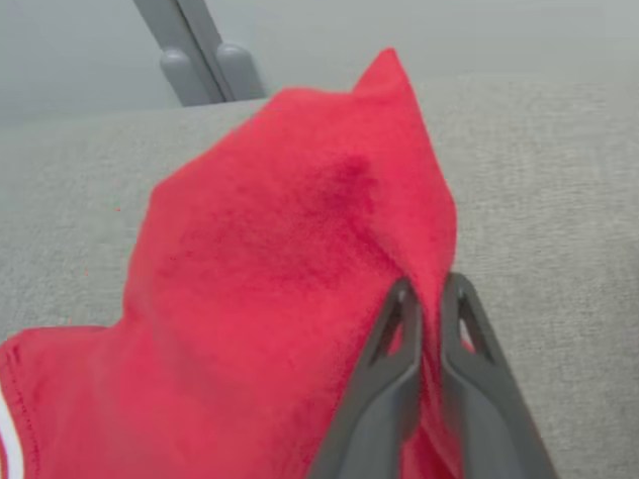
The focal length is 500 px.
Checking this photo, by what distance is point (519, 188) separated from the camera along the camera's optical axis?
0.250 meters

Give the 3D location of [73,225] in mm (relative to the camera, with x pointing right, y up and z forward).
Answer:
(-131, 7, 296)

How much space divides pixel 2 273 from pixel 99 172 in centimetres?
7.6

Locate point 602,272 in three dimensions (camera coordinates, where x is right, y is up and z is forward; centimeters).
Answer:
(13.0, -1.5, 21.1)

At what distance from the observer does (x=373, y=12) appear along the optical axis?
21.95 inches

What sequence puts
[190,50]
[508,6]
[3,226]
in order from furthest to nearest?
1. [190,50]
2. [508,6]
3. [3,226]

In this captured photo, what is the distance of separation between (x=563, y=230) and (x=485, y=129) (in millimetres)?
85

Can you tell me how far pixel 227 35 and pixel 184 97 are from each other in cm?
11.1

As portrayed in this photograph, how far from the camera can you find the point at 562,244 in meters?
0.225

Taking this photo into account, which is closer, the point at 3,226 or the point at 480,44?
the point at 3,226

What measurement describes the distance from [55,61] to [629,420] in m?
0.709

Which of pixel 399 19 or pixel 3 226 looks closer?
pixel 3 226

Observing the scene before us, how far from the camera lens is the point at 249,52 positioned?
623 millimetres

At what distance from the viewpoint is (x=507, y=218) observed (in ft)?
0.788

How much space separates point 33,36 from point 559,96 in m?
0.601

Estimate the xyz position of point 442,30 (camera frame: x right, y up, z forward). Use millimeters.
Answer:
(141, 242, 564)

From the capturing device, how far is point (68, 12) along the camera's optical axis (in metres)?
0.603

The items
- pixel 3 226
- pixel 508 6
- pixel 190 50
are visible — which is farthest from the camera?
pixel 190 50

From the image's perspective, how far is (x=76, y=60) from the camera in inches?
25.79

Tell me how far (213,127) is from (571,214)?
223 mm

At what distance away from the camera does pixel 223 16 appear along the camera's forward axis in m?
0.590

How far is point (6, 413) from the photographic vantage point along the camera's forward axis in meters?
0.210

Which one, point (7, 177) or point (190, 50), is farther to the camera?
point (190, 50)
